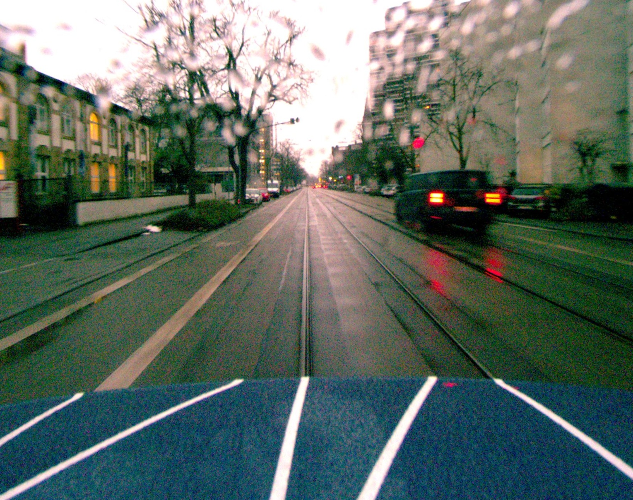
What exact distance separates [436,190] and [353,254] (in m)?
3.36

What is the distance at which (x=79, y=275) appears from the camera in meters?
7.84

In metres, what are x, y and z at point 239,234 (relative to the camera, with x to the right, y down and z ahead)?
(-2.85, -0.63, 13.97)

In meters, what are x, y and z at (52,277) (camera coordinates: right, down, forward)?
(-5.36, 0.52, 7.69)

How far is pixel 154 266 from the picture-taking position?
873 centimetres

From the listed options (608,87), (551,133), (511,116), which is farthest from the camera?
(511,116)

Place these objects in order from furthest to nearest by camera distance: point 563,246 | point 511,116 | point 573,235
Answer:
point 511,116 → point 573,235 → point 563,246

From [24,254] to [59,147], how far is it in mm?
15569

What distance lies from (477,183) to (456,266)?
128 inches

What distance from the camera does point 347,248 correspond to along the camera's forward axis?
1012 centimetres

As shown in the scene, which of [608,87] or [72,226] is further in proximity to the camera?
[608,87]

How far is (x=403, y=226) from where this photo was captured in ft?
45.0

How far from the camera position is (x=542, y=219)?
17176 millimetres

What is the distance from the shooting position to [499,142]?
3819 cm

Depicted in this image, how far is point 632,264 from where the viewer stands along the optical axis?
26.3 feet

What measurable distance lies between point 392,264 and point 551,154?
2579 cm

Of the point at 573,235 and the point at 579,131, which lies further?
the point at 579,131

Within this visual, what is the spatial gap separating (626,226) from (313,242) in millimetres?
11298

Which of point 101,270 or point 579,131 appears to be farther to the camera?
point 579,131

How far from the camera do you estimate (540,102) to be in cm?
2986

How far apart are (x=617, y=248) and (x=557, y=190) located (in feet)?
51.3

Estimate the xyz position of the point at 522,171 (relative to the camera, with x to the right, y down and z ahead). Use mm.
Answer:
(17241, -6661, 31449)

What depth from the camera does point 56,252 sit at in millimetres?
9986
